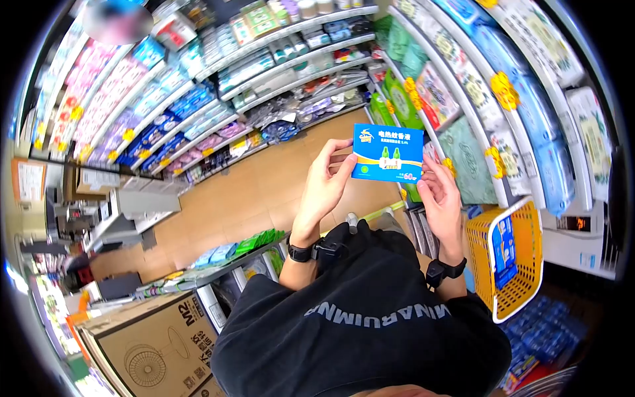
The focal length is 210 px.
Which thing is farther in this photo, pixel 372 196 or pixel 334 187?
pixel 372 196

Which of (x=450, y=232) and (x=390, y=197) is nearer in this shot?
(x=450, y=232)

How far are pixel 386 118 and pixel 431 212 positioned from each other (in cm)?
111.8

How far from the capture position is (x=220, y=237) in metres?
1.792

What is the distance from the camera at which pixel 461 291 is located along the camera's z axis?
0.329 metres

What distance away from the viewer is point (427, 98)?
711 millimetres

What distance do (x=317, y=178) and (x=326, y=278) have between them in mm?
209

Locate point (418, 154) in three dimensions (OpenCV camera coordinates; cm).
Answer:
(18.5, -7.7, 32.3)

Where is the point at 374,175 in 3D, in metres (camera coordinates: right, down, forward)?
(0.106, -0.038, 0.345)

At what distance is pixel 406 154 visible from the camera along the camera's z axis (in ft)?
1.073

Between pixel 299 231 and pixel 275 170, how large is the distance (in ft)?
4.486

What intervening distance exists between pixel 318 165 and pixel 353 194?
122.2 cm

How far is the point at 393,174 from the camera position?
33.7cm

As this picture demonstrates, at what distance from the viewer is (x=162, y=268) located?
1.832 meters

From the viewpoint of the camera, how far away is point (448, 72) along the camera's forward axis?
18.98 inches

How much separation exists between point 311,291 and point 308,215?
14.5 cm

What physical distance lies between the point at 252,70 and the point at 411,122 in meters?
0.866

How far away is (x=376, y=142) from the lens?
13.17 inches

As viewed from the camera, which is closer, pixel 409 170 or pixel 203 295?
pixel 409 170

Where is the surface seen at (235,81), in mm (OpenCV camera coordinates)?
(-384, -575, 839)

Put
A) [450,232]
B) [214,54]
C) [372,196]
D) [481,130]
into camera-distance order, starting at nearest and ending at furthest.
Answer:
[450,232] → [481,130] → [214,54] → [372,196]

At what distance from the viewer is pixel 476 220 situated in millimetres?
579

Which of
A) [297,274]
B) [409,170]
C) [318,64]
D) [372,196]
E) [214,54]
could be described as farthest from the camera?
[372,196]
